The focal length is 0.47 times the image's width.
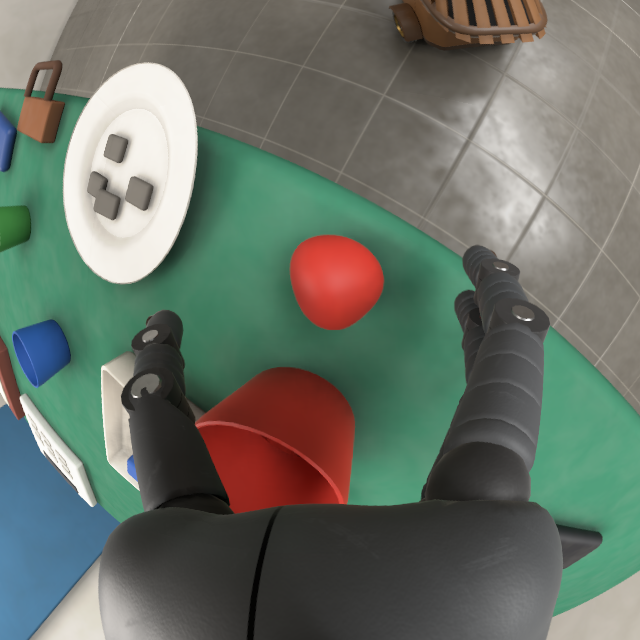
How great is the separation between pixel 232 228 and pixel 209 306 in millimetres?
63

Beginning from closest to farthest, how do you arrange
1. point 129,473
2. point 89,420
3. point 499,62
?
point 129,473 < point 89,420 < point 499,62

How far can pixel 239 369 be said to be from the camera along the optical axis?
0.749ft

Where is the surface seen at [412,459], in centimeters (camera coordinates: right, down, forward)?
(7.5, 11.3, 21.4)

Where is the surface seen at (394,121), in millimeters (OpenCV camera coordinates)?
(230, -612, 757)

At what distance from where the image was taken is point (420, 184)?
810mm

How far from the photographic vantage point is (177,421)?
76mm

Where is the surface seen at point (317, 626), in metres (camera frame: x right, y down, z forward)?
(0.000, 0.029, 0.017)

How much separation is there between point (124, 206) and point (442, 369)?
0.278m

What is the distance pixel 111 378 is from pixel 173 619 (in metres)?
0.309

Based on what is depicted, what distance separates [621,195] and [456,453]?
4.067 ft

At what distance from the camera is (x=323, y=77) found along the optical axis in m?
0.752

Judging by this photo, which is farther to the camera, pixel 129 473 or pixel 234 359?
pixel 129 473

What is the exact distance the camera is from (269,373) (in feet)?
0.666

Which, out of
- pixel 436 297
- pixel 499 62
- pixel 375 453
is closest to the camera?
pixel 436 297

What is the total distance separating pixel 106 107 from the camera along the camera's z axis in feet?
0.534

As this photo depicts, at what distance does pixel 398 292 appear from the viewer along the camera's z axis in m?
0.173

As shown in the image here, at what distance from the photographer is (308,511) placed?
0.117ft

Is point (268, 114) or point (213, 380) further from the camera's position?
point (268, 114)

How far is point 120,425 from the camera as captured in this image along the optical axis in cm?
31.6

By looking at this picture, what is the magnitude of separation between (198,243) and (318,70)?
95.0 cm

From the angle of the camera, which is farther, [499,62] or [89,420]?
[499,62]

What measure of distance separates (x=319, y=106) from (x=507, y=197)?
66.4cm
